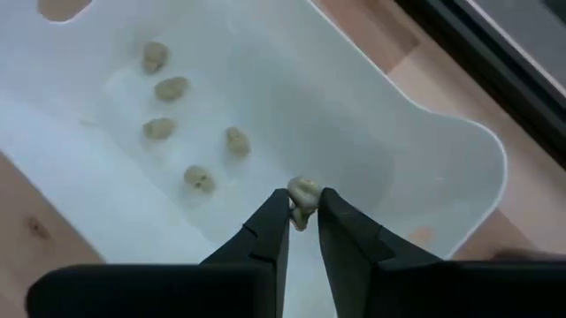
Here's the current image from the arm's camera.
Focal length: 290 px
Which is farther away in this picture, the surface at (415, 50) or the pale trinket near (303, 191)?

the surface at (415, 50)

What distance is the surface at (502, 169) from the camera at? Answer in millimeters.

107 millimeters

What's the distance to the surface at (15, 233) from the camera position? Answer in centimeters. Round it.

18 centimeters

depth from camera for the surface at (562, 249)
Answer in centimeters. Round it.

19 centimeters

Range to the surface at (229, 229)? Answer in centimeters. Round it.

18 centimeters

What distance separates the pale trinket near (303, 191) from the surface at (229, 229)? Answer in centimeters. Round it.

9 centimeters

